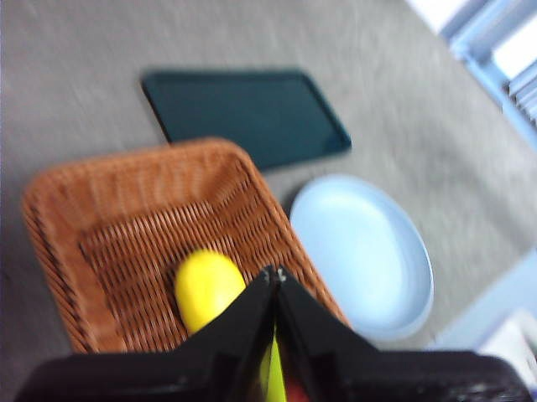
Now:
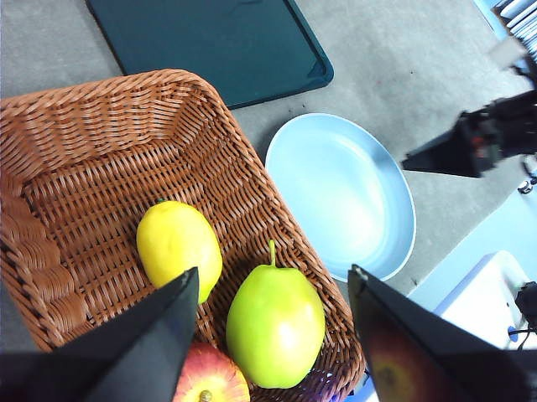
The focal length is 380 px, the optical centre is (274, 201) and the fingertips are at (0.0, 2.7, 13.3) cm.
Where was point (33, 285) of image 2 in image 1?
[87, 322]
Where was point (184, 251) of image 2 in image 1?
[217, 297]
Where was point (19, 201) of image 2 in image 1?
[75, 250]
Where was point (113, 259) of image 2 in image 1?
[151, 303]
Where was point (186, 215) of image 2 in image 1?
[221, 264]
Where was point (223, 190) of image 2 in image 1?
[251, 243]
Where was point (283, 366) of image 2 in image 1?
out of view
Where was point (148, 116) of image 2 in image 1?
[189, 179]
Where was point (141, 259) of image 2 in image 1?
[178, 303]
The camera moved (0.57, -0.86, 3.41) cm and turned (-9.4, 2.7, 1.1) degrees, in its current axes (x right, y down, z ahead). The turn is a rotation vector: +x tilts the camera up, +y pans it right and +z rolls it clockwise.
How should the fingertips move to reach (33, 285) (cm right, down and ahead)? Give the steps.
In image 1: (87, 322)
Lens distortion: small
Corrected for the turn = (87, 322) rotated by (9.4, -2.7, -1.1) degrees = (74, 262)
Parallax in x = 74 − 33 = 41 px
Pixels from centre = 74 − 274 = -200 px
Depth = (focal length × move right − pixels from centre × move ahead) ÷ parallax = (380 × 0.57 − (-200) × 3.41) ÷ 41 = (216.6 − (-682)) ÷ 41 = 898.6 ÷ 41 = 21.9 cm
Right of the camera = (x − centre x) × depth ÷ focal length = (33 − 274) × 21.9 ÷ 380 = -13.9 cm
Down from the camera = (y − centre y) × depth ÷ focal length = (285 − 201) × 21.9 ÷ 380 = 4.8 cm
Offset = (right, down, depth) − fingertips = (-13.9, 4.8, 21.9) − (0.0, 2.7, 13.3) = (-13.9, 2.1, 8.6) cm
Between the fingers? no
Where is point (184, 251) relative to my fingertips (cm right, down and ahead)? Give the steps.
In image 1: (217, 297)
Lens distortion: small
Corrected for the turn = (217, 297) rotated by (9.4, -2.7, -1.1) degrees = (202, 234)
Parallax in x = 202 − 184 = 18 px
Pixels from centre = 202 − 274 = -72 px
Depth = (focal length × move right − pixels from centre × move ahead) ÷ parallax = (380 × 0.57 − (-72) × 3.41) ÷ 18 = (216.6 − (-245.52)) ÷ 18 = 462.12 ÷ 18 = 25.7 cm
Right of the camera = (x − centre x) × depth ÷ focal length = (184 − 274) × 25.7 ÷ 380 = -6.1 cm
Down from the camera = (y − centre y) × depth ÷ focal length = (251 − 201) × 25.7 ÷ 380 = 3.4 cm
Offset = (right, down, depth) − fingertips = (-6.1, 3.4, 25.7) − (0.0, 2.7, 13.3) = (-6.1, 0.7, 12.4) cm
Between the fingers? no
